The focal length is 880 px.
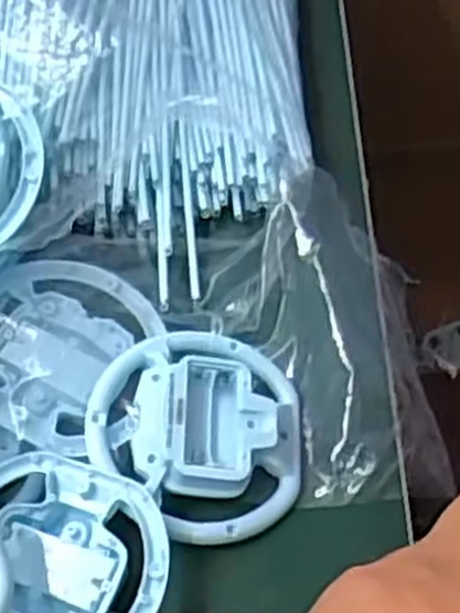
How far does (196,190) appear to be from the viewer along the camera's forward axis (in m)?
0.499

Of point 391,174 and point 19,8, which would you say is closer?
point 19,8

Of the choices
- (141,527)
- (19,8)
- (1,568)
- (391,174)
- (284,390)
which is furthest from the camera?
(391,174)

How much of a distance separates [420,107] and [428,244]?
275 mm

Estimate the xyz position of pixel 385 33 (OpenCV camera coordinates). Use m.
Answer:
(0.173, -0.306, 1.085)

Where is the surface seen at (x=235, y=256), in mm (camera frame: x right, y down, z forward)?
(2, -26, 486)

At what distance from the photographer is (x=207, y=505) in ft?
1.278

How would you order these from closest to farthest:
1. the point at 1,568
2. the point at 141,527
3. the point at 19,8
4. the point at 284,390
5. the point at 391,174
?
1. the point at 1,568
2. the point at 141,527
3. the point at 284,390
4. the point at 19,8
5. the point at 391,174

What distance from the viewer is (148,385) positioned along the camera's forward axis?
0.409 meters

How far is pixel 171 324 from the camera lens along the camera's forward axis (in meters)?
0.441

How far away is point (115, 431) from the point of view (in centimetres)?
40.3

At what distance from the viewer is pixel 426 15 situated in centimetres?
107.2

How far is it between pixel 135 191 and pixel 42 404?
129mm

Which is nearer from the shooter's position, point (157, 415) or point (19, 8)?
point (157, 415)

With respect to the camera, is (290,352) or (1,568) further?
(290,352)

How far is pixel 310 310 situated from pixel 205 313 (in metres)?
0.053

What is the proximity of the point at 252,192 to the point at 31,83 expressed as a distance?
0.426ft

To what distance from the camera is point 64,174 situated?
471 millimetres

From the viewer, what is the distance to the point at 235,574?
0.398 meters

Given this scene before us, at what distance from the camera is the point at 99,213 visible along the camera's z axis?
47.0cm

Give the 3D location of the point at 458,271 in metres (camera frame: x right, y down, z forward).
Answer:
(0.354, -0.048, 1.457)

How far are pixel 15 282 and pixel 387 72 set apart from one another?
31.23 inches

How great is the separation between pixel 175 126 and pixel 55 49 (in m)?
0.074
